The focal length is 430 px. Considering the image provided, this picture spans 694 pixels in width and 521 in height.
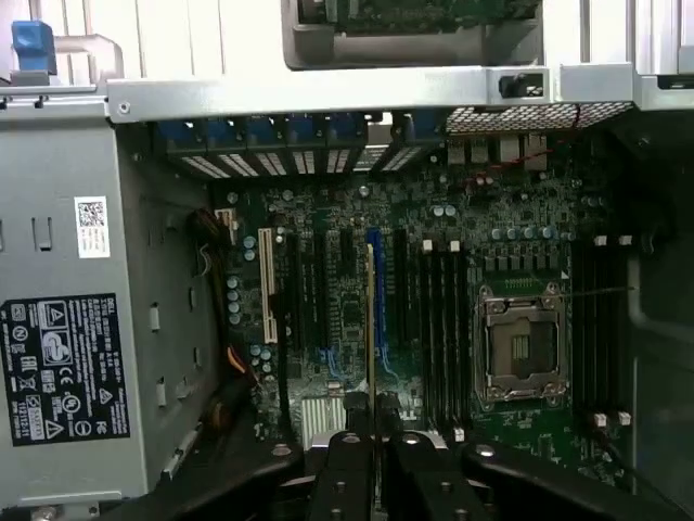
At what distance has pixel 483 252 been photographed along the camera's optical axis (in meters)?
0.338

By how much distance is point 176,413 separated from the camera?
0.760 ft

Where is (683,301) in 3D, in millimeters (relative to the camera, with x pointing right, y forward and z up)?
(238, 297, -25)

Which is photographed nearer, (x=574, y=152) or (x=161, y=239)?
(x=161, y=239)

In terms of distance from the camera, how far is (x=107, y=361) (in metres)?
0.183

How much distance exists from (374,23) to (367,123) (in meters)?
0.132

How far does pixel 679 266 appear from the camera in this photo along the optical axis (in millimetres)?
301

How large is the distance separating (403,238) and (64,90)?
0.228 meters

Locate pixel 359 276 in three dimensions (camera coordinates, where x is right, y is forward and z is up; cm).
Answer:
(1.1, 33.5, -0.8)

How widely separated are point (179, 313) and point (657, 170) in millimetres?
343

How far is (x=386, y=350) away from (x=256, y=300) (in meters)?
0.109

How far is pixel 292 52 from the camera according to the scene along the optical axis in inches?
13.14

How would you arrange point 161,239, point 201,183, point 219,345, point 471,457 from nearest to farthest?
point 471,457, point 161,239, point 201,183, point 219,345

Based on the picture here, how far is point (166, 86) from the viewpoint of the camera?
0.172 meters

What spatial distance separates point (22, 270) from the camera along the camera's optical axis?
0.584 ft

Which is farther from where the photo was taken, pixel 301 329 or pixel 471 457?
pixel 301 329

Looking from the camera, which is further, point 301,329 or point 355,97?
point 301,329

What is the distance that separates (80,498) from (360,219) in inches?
9.30

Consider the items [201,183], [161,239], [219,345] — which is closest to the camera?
[161,239]

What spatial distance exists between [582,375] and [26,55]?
40.9cm

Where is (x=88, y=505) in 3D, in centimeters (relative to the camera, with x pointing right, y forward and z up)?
(-11.5, 18.8, -10.7)

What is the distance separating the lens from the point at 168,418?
219mm

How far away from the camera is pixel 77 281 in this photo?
7.09 inches
